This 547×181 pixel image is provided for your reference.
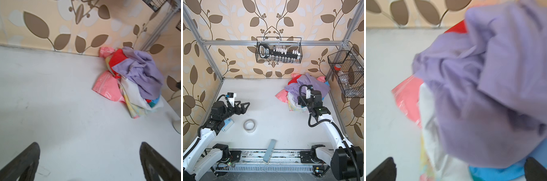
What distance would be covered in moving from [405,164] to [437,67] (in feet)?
0.66

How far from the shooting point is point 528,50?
18.2cm

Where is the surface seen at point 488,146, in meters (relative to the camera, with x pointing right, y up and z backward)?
(0.041, -0.067, -0.177)

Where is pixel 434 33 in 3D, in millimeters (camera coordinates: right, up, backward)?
(-75, 184, -469)

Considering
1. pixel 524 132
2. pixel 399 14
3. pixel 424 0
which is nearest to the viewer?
pixel 524 132

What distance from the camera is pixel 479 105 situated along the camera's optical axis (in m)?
0.19

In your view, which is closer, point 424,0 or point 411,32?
point 424,0

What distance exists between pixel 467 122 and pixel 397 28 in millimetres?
476

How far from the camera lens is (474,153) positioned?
0.590 feet

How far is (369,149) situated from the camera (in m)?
0.31

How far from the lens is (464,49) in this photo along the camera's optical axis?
8.30 inches

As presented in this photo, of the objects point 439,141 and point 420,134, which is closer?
point 439,141

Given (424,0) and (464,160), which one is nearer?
(464,160)

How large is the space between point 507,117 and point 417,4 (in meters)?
0.44

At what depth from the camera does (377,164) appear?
291mm

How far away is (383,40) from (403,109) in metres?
0.29

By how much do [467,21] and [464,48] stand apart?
0.04m

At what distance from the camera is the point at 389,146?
305 mm

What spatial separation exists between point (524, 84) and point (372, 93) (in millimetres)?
378

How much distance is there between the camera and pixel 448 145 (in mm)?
188

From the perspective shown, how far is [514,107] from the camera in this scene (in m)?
0.17

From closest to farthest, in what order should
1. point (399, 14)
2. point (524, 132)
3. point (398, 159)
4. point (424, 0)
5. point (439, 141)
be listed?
1. point (524, 132)
2. point (439, 141)
3. point (398, 159)
4. point (424, 0)
5. point (399, 14)

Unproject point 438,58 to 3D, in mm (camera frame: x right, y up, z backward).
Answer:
(-29, 49, -221)
